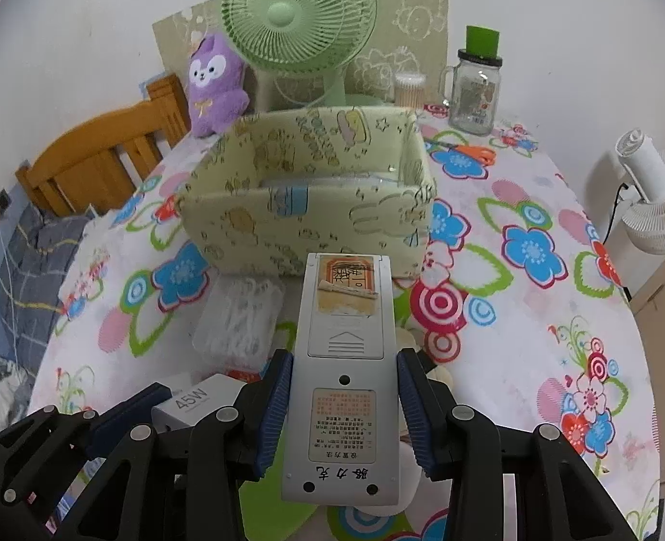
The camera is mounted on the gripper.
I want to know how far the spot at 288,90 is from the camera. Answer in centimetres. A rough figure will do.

Estimated at 53 cm.

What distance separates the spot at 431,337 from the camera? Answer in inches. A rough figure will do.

About 9 in from the camera.

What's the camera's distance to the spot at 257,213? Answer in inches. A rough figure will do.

Close to 8 in.

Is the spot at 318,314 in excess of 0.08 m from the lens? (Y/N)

Y

